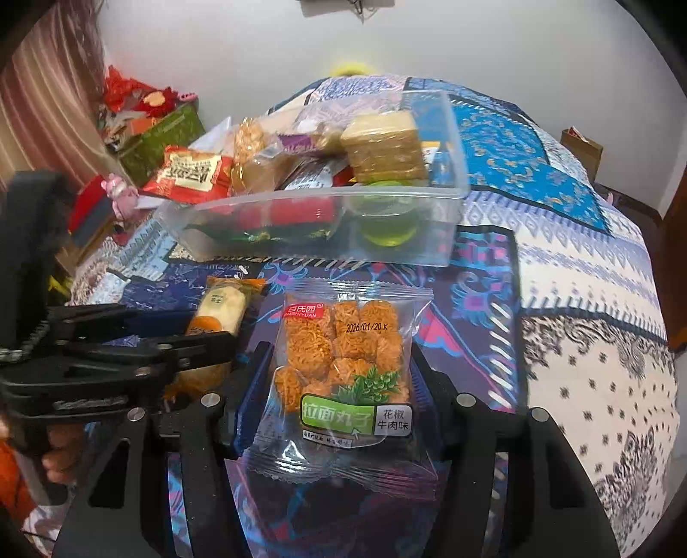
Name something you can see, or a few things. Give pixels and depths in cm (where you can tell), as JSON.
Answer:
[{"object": "blue patchwork bedspread", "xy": [558, 279], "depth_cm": 14.3}, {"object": "green gift box", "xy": [163, 142], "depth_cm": 109.9}, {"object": "small carton", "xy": [582, 146]}, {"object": "clear plastic box", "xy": [300, 215]}]

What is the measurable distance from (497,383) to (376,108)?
37.9 centimetres

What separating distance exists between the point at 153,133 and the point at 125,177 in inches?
16.83

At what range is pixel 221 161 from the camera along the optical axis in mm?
219

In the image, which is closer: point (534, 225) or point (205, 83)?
point (534, 225)

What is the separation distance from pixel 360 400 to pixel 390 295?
60mm

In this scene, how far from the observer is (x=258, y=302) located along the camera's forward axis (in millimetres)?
194

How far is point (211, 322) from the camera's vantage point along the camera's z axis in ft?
0.517

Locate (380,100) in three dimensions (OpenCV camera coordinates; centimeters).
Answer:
(7.0, -28.7, 33.7)

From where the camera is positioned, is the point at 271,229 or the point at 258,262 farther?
the point at 258,262

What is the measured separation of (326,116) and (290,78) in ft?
3.491

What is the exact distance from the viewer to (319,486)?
0.106 metres

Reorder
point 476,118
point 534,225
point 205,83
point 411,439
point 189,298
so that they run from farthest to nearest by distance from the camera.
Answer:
1. point 205,83
2. point 476,118
3. point 189,298
4. point 534,225
5. point 411,439

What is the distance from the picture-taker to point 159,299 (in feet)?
0.752

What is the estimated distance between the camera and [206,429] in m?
0.060

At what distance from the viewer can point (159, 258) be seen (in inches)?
11.16

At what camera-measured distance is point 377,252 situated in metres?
0.184

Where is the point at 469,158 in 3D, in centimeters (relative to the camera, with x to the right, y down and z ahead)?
(13.7, -12.9, 22.4)
